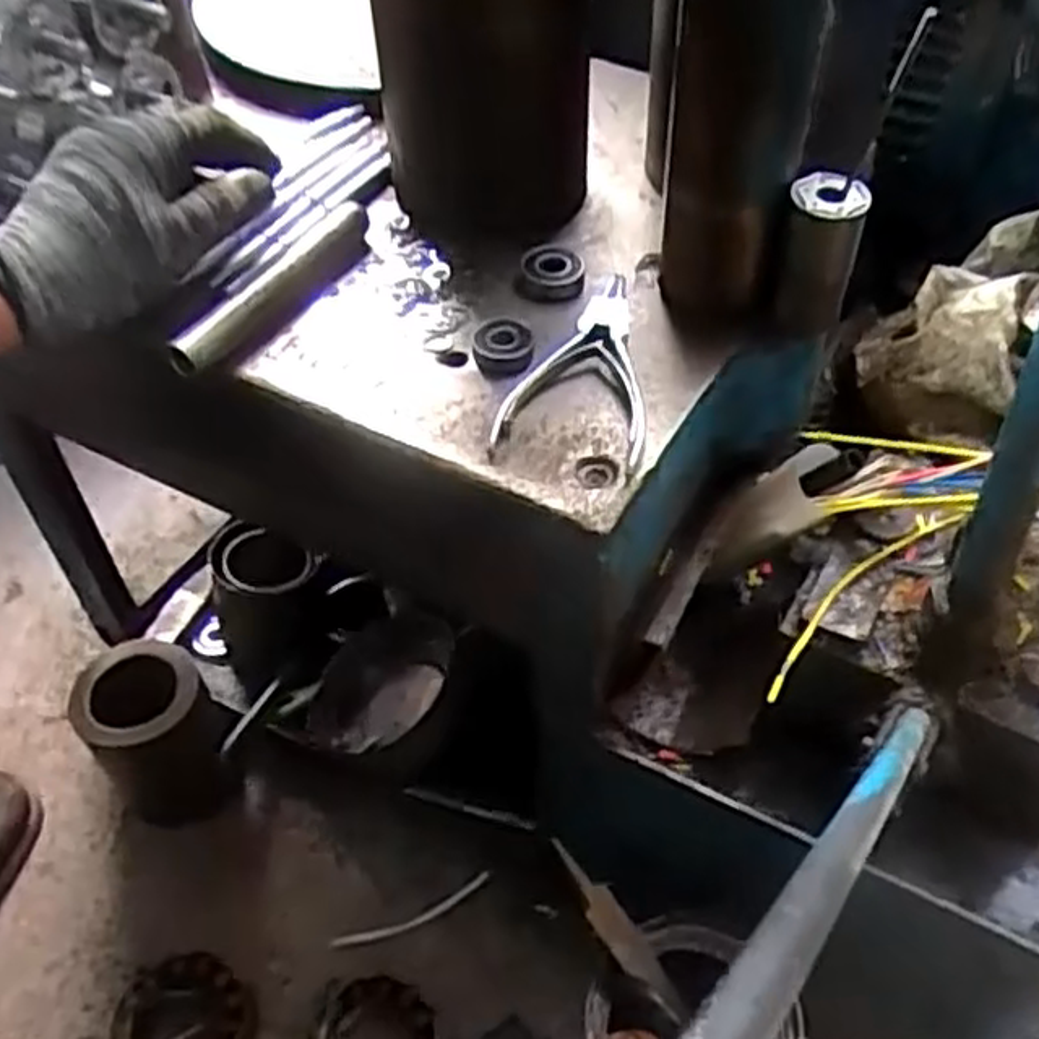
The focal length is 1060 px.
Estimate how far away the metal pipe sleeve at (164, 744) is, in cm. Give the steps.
Edges: (105, 651), (214, 814)
Physical size across the view: about 15.0 cm
Apparent size = sqrt((214 - 105)^2 + (814 - 651)^2) = 196 px
Distance = focal length * physical size / apparent size = 1060 * 15.0 / 196 = 81.1 cm
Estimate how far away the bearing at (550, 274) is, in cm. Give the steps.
Edges: (516, 274), (585, 274)
Physical size across the view: about 3.7 cm
Apparent size = 585 - 516 = 69 px
Distance = focal length * physical size / apparent size = 1060 * 3.7 / 69 = 56.8 cm
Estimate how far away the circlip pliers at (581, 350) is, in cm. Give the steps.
Edges: (627, 281), (627, 479)
Physical size across the view: about 9.9 cm
Apparent size = 479 - 281 = 198 px
Distance = focal length * physical size / apparent size = 1060 * 9.9 / 198 = 53.0 cm
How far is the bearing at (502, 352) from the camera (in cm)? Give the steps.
Edges: (471, 348), (533, 348)
Physical size across the view: about 3.1 cm
Apparent size = 533 - 471 = 62 px
Distance = focal length * physical size / apparent size = 1060 * 3.1 / 62 = 53.0 cm
